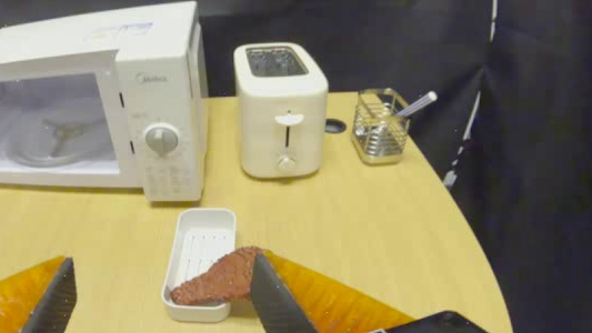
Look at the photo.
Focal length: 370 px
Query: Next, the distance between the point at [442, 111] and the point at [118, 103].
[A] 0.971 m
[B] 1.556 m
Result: A
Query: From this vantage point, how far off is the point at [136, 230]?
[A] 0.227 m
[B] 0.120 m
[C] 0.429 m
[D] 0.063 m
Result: C
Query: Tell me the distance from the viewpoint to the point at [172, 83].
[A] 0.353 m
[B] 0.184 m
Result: A
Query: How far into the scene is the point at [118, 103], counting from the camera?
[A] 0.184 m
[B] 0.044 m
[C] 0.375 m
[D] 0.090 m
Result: C
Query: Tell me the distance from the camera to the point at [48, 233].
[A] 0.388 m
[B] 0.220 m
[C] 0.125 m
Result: A
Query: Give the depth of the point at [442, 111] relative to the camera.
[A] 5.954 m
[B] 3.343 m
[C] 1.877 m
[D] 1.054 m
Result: D
